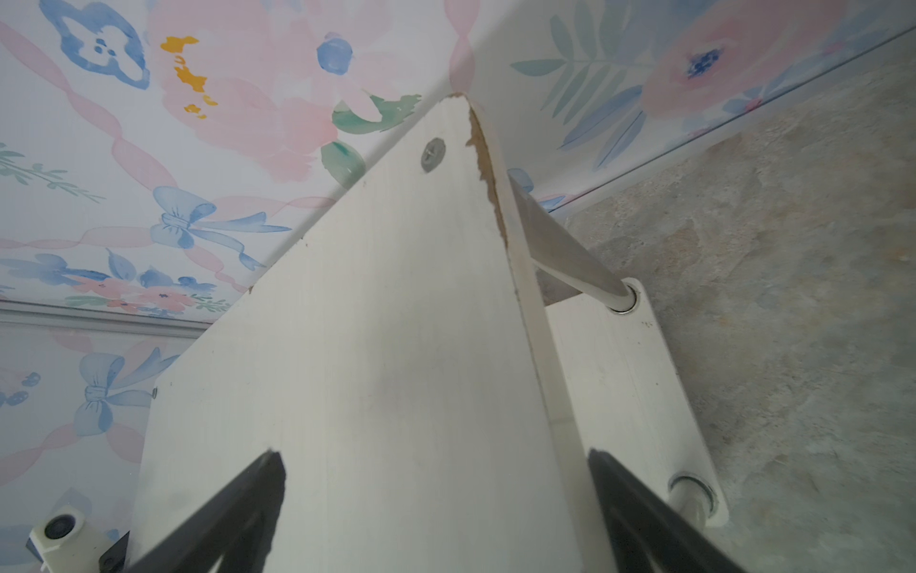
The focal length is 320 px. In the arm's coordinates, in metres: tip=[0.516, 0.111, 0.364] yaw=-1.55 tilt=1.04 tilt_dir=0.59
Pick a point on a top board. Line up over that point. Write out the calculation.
Top board: pixel (377, 347)
Where the gripper would land: (471, 461)
Offset right in the image ≈ -0.050 m
Offset up in the image ≈ 0.042 m
Image right, in the arm's axes = (cos(yaw), sin(yaw)) = (cos(-1.55), sin(-1.55)) = (0.021, -1.000)
Image up, in the arm's axes = (-sin(yaw), cos(yaw)) = (1.000, 0.021)
Move = offset right * image right + offset up * image up = -0.050 * (0.021, -1.000) + 0.042 * (1.000, 0.021) = (0.041, 0.051) m
Goal = tip + move = (0.516, 0.111) + (0.041, 0.051) = (0.557, 0.162) m
Distance to move = sqrt(0.041^2 + 0.051^2) = 0.065 m
Lined up to begin with (within 0.02 m)? 0.065 >= 0.02, so no
